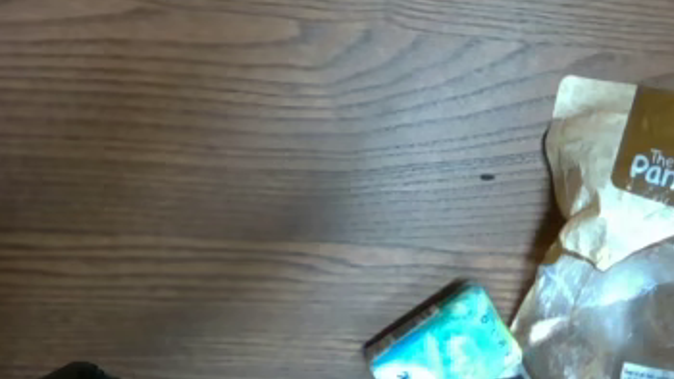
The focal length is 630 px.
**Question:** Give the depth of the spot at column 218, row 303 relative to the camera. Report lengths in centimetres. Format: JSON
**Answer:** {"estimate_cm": 35.9}

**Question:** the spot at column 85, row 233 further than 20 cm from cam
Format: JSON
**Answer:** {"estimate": true}

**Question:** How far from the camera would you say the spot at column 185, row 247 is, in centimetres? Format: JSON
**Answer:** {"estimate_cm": 35.6}

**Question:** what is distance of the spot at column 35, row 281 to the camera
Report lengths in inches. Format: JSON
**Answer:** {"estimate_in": 13.9}

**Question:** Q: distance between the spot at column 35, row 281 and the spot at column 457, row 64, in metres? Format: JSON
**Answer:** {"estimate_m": 0.258}

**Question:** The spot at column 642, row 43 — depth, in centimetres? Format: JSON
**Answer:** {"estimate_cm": 36.1}

